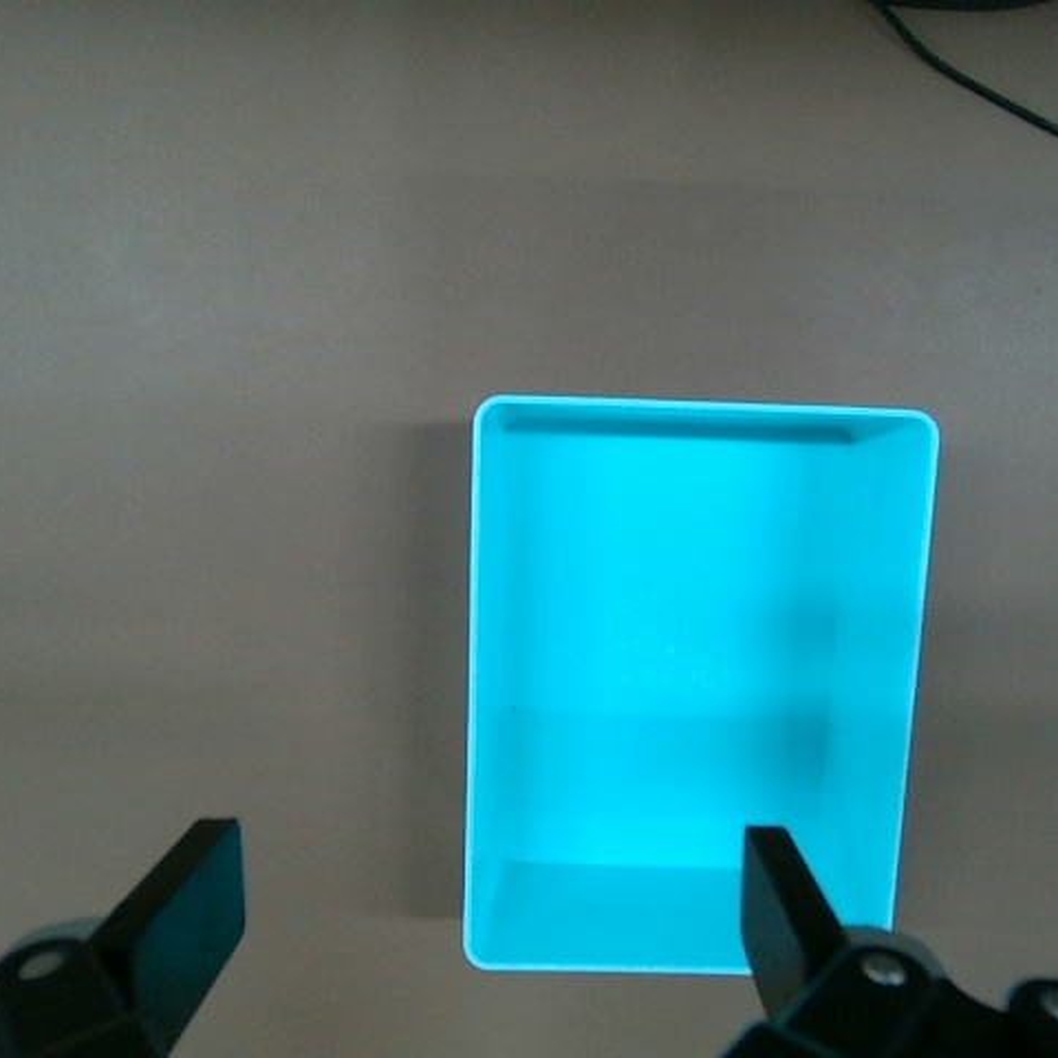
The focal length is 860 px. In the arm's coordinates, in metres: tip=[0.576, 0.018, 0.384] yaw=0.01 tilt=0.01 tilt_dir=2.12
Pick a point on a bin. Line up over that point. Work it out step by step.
Bin: at (695, 684)
Spot straight below the gripper: (537, 561)
Offset right in the image ~ 0.103 m
Offset up in the image ~ -0.083 m
Image right, in the arm's axes = (cos(yaw), sin(yaw)) = (cos(0.01), sin(0.01)) = (1.000, 0.010)
Image up, in the arm's axes = (-sin(yaw), cos(yaw)) = (-0.010, 1.000)
Move = offset right * image right + offset up * image up = 0.103 * (1.000, 0.010) + (-0.083) * (-0.010, 1.000) = (0.104, -0.082) m
Goal = tip + move = (0.576, 0.018) + (0.104, -0.082) = (0.680, -0.064) m
Length of the move = sqrt(0.104**2 + (-0.082)**2) = 0.132 m
Lined up before the move (within 0.02 m)? 0.132 >= 0.02, so no
